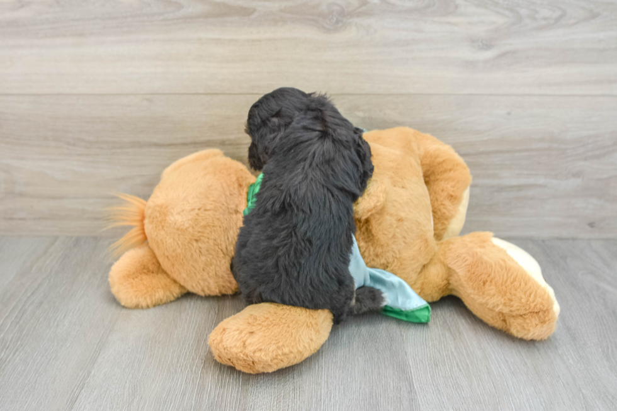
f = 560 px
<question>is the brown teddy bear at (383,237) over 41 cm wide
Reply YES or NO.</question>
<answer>NO.</answer>
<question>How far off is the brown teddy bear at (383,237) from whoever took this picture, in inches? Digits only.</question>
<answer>24.2</answer>
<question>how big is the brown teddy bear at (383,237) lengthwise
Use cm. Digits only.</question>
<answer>47.0</answer>
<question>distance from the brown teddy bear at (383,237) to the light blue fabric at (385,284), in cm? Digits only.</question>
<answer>5.3</answer>
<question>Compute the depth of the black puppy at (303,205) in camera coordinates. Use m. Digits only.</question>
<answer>0.551</answer>
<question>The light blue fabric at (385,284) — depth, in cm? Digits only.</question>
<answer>62.4</answer>
